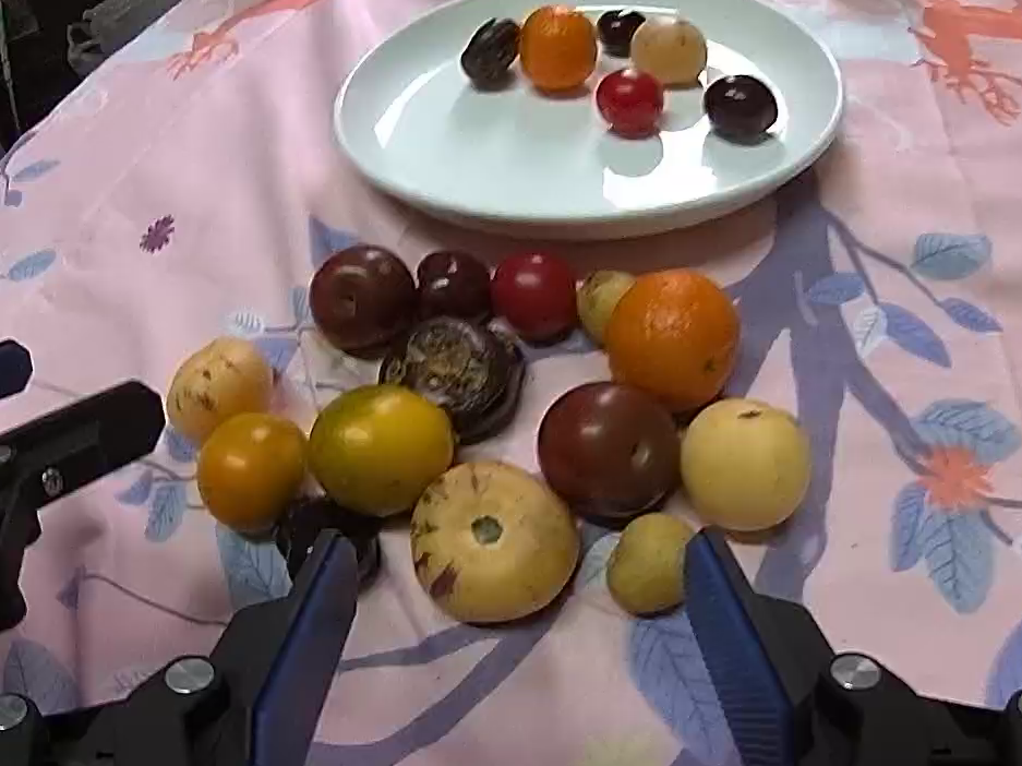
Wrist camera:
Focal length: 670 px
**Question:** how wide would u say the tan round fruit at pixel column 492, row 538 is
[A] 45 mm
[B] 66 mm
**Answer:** A

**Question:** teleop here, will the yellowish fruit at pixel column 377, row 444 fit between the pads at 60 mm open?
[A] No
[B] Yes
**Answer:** B

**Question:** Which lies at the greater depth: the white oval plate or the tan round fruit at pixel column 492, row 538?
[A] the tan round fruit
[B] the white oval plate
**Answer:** B

